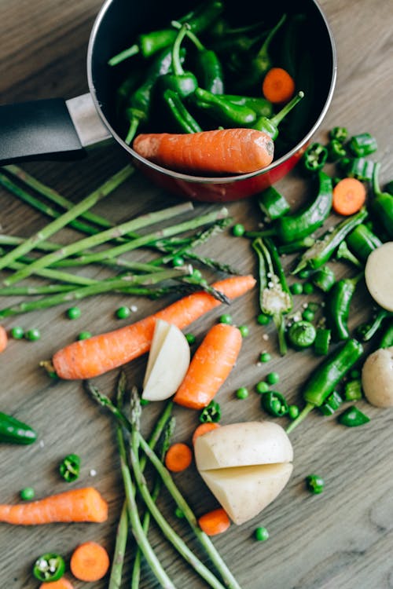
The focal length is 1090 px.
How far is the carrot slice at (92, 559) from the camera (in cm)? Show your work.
Opposite edges: (89, 541), (89, 582)
Physical size ~ 2.9 cm
Size in the image = 582 - 541 = 41 px
Distance from the camera = focal length * physical size / size in the image = 1090 * 2.9 / 41 = 77.1 cm
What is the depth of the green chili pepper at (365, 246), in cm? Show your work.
Opposite edges: (351, 231), (372, 251)
Physical size ~ 2.1 cm
Size in the image = sqrt((372 - 351)**2 + (251 - 231)**2) = 29 px
Distance from the camera = focal length * physical size / size in the image = 1090 * 2.1 / 29 = 78.9 cm
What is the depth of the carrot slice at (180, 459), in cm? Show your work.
Opposite edges: (178, 443), (178, 472)
Physical size ~ 2.1 cm
Size in the image = 472 - 443 = 29 px
Distance from the camera = focal length * physical size / size in the image = 1090 * 2.1 / 29 = 78.9 cm
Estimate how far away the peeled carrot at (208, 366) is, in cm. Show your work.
Opposite edges: (231, 325), (190, 408)
Physical size ~ 6.6 cm
Size in the image = sqrt((231 - 190)**2 + (408 - 325)**2) = 93 px
Distance from the camera = focal length * physical size / size in the image = 1090 * 6.6 / 93 = 77.4 cm
